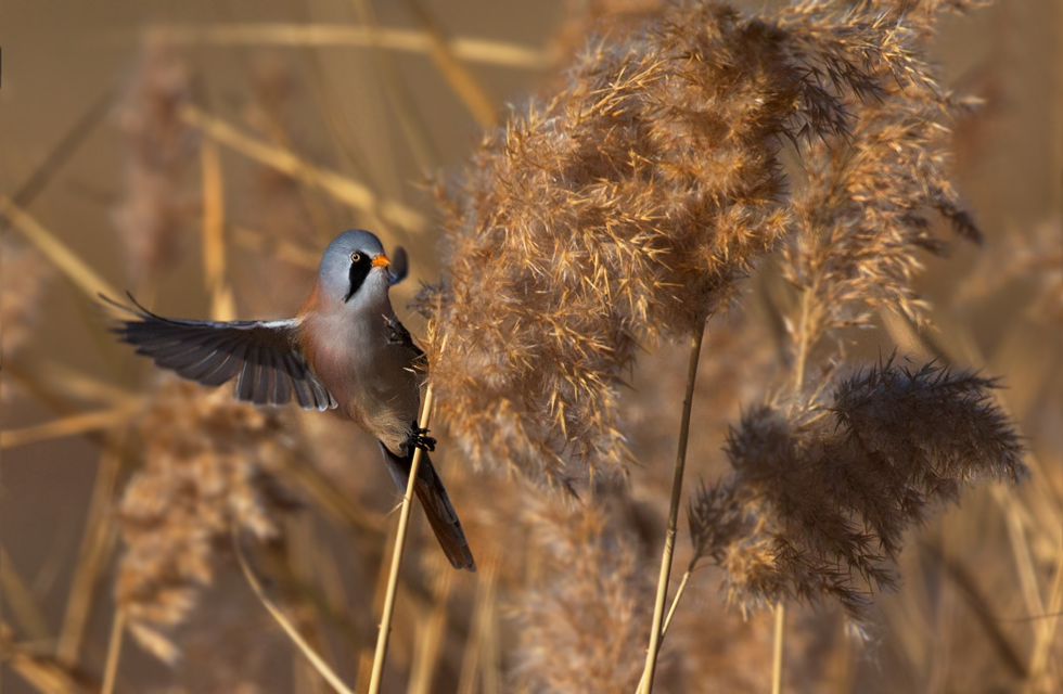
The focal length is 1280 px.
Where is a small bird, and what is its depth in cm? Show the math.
Pixel: (324, 363)
Edges: (106, 298), (474, 562)
Apparent size = √((474 - 106)² + (562 - 298)²) = 453 px
Physical size ≈ 11.8 cm
Depth = focal length × physical size / apparent size = 1280 × 11.8 / 453 = 33.3 cm
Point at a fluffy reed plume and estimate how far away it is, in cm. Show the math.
Pixel: (845, 485)
Edges: (695, 560), (988, 397)
Apparent size = √((988 - 695)² + (560 - 397)²) = 335 px
Physical size ≈ 8.5 cm
Depth = focal length × physical size / apparent size = 1280 × 8.5 / 335 = 32.5 cm
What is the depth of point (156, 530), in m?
0.434
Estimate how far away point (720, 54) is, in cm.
30.4
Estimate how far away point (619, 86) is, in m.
0.308
